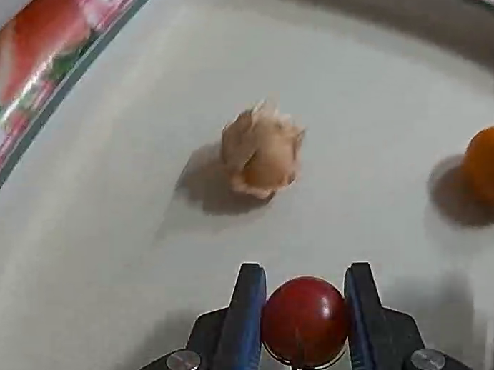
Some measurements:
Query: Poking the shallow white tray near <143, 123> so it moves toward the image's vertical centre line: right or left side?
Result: left
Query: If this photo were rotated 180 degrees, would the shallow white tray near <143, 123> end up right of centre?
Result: yes
